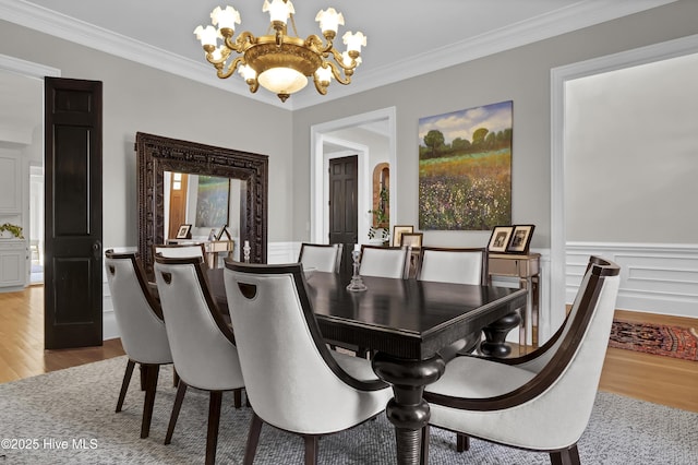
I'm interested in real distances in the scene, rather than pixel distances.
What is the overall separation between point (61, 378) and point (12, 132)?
6.12 meters

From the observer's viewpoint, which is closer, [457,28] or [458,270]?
[458,270]

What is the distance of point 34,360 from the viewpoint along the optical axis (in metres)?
3.21

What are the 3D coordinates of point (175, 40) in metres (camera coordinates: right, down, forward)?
(-1.67, -1.83, 3.95)

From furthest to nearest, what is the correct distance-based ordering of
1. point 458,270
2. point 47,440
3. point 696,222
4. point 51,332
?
point 696,222, point 51,332, point 458,270, point 47,440

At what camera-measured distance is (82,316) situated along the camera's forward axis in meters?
3.57

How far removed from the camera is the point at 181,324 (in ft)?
5.70

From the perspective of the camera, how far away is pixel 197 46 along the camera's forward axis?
4062 millimetres

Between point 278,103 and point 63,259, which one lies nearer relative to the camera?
point 63,259

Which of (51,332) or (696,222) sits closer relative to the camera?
(51,332)

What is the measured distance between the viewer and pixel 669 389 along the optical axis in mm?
2654

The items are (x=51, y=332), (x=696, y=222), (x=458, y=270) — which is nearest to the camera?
(x=458, y=270)

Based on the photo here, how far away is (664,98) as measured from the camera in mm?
4973

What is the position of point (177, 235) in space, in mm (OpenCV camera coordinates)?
(-1767, 28, 4242)

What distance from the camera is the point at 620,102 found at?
531 centimetres

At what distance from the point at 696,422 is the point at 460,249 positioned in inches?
59.1

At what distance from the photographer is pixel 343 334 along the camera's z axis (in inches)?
57.8

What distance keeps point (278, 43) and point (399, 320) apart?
1681 millimetres

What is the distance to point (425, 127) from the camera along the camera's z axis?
429cm

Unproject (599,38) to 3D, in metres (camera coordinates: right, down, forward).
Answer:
(2.00, -1.55, 3.30)

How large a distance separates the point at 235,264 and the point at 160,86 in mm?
3713

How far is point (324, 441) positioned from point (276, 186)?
12.8 ft

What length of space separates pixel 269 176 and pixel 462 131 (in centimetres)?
255
